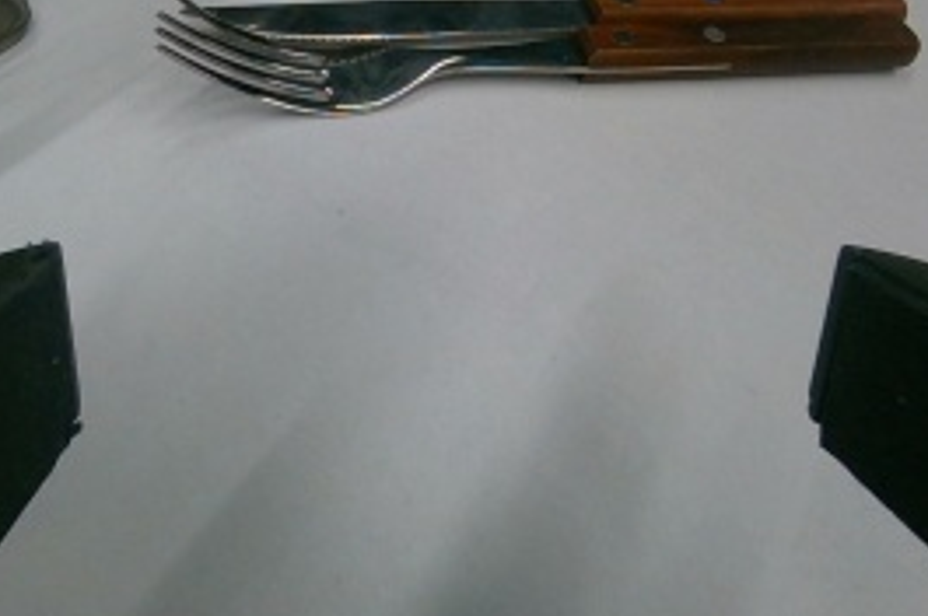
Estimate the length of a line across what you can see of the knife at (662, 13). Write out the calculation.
Real size ≈ 18.9 cm
Opposite edges: (219, 21), (905, 10)
Size in the image = √((905 - 219)² + (21 - 10)²) = 686 px
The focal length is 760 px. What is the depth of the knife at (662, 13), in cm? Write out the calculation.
Distance from the camera = focal length × real size / size in the image = 760 × 18.9 / 686 = 20.9 cm
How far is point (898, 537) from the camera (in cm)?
13.4
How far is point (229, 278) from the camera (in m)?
0.153
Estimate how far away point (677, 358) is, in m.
0.152
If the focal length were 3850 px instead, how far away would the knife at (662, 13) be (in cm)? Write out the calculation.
Distance from the camera = focal length × real size / size in the image = 3850 × 18.9 / 686 = 106.1 cm
